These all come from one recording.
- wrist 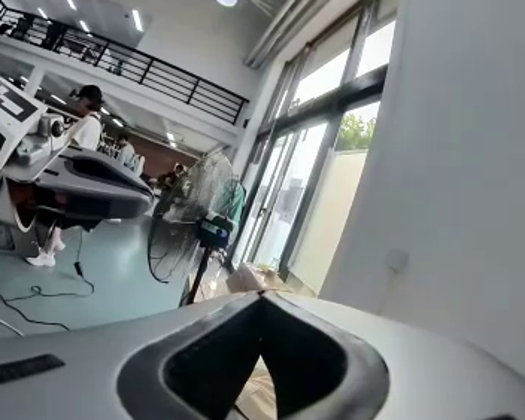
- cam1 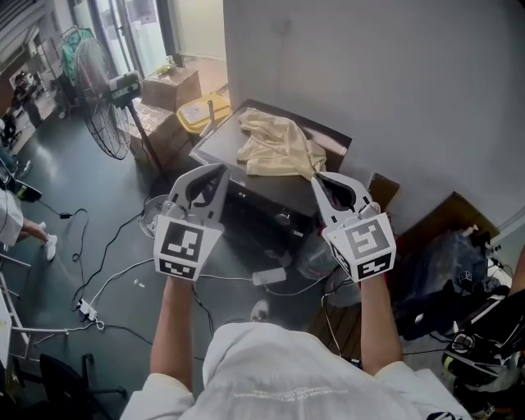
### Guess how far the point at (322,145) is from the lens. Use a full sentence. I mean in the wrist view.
From where the picture was taken, the point at (322,145) is about 2.23 m away.

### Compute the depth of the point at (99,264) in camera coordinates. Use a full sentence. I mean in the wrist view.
The z-distance from the camera to the point at (99,264) is 2.20 m.

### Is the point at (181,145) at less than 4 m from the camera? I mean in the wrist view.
no

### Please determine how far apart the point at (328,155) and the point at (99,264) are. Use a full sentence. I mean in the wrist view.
distance from the point at (328,155) to the point at (99,264) is roughly 2.73 m

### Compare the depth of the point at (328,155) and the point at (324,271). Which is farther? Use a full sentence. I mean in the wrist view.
Given the point at (328,155) and the point at (324,271), the farther one from the lens is the point at (328,155).

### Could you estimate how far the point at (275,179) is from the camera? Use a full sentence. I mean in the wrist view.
The point at (275,179) sits 3.00 m from the camera.

